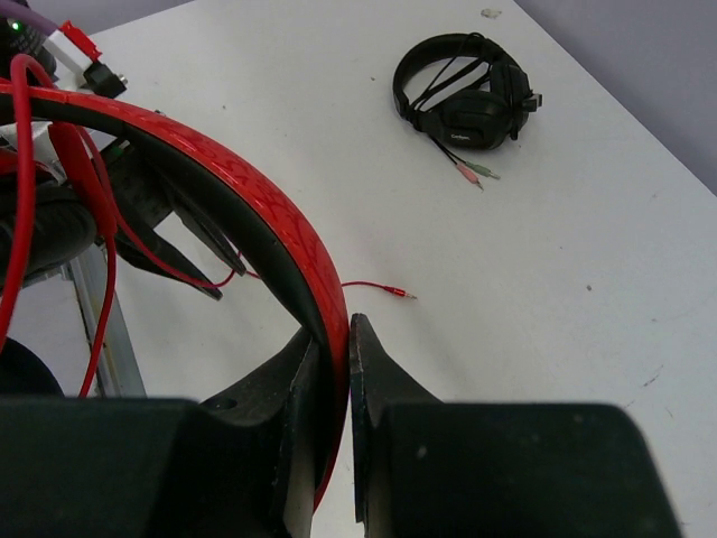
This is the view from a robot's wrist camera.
Report the depth value at point (680, 368). Roughly is fine. Tell me briefly.
Answer:
451 mm or so.
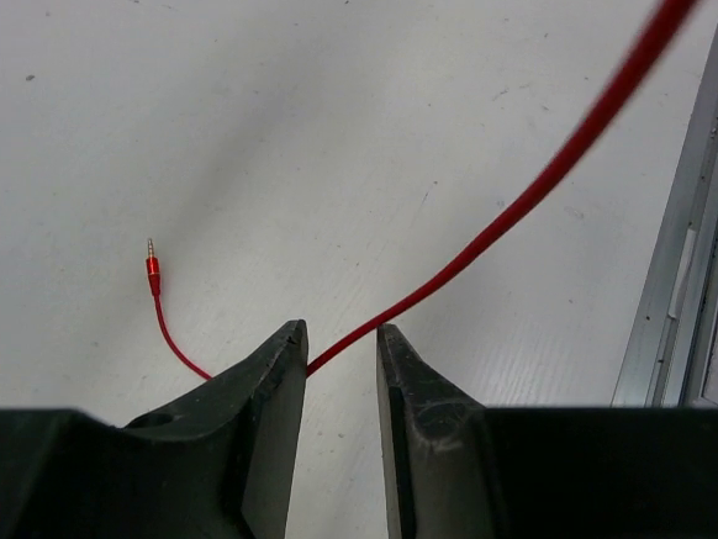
Report the depth value at point (347, 426). Roughly is fine. Tell me briefly.
Answer:
274 mm or so.
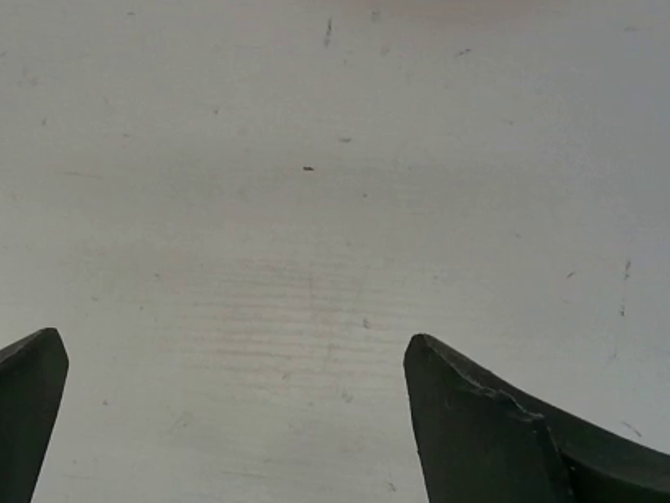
Report the depth value at point (74, 110). Roughly is fine. Tell me briefly.
Answer:
294 mm or so.
